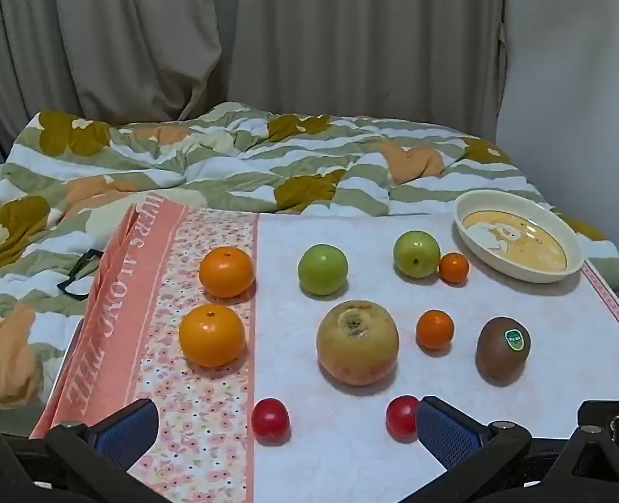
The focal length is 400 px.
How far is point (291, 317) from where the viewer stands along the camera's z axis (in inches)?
15.87

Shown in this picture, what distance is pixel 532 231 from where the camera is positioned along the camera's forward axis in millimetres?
547

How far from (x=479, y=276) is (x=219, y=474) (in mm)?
371

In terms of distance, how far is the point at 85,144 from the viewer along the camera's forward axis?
1020mm

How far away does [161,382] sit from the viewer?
1.086ft

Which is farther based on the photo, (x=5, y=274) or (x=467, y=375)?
(x=5, y=274)

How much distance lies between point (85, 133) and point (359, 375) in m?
1.11

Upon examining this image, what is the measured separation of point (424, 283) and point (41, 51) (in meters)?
1.60

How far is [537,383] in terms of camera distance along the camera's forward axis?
0.34 metres

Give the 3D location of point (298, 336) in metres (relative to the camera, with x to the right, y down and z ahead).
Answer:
(-0.011, 0.082, 0.381)

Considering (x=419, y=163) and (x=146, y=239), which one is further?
(x=419, y=163)

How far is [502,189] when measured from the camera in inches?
41.04

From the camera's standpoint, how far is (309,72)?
1499mm

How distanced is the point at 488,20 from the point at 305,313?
1529 millimetres

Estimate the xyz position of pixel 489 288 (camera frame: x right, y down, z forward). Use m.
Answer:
(0.217, 0.039, 0.448)

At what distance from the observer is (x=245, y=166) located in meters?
1.04

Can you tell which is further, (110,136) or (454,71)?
(454,71)

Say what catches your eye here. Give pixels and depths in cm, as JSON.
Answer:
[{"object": "cream plate", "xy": [492, 264], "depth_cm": 45.9}, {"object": "kiwi", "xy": [503, 348], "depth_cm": 32.8}, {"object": "rumpled green-striped quilt", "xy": [179, 161], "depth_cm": 107.0}, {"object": "big yellow-brown fruit", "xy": [358, 343], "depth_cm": 31.1}]
